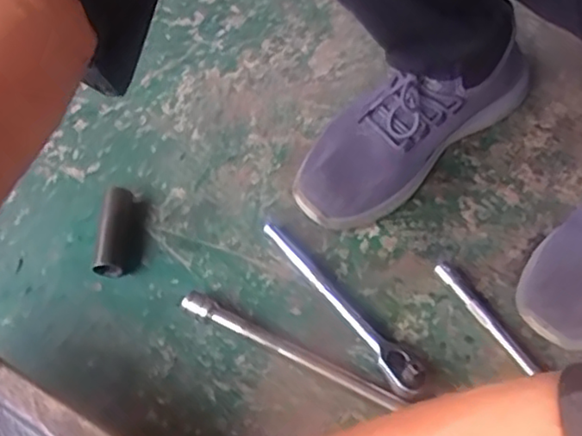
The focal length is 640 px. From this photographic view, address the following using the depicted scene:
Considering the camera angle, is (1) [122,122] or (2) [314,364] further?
(1) [122,122]

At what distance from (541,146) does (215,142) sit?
31.7cm

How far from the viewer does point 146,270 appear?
0.582 meters

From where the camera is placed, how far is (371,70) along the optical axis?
0.668m

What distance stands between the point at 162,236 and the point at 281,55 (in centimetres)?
24.4

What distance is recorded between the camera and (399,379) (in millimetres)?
497

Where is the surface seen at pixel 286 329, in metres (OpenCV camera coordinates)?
(-0.004, 0.095, 0.545)

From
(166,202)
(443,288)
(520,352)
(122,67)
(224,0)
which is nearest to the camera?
(122,67)

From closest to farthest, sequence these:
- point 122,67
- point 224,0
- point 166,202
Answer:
point 122,67, point 166,202, point 224,0

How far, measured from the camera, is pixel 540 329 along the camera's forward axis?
19.81 inches

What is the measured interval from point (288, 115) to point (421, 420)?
16.81 inches

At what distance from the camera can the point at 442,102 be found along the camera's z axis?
21.47 inches

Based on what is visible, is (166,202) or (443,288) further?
(166,202)

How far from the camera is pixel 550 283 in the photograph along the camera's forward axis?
502 mm

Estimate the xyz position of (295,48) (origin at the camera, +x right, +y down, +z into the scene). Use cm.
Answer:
(0.5, -18.5, 69.8)

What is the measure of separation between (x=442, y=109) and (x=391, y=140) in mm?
51

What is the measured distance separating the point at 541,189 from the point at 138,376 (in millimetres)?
396

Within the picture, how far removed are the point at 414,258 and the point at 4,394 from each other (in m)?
0.341

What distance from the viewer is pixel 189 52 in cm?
70.3

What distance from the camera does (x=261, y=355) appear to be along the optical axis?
0.538m

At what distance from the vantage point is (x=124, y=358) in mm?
546

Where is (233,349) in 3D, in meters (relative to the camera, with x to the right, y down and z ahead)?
(-0.049, 0.111, 0.542)

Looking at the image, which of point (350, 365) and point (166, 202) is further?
point (166, 202)
